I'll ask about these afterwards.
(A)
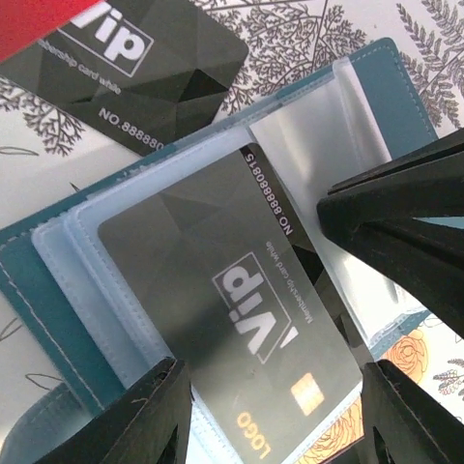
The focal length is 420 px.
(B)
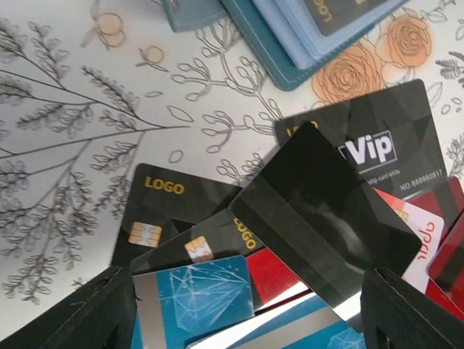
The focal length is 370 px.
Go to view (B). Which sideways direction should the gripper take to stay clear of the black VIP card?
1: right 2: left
2

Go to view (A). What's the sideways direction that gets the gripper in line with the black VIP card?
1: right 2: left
2

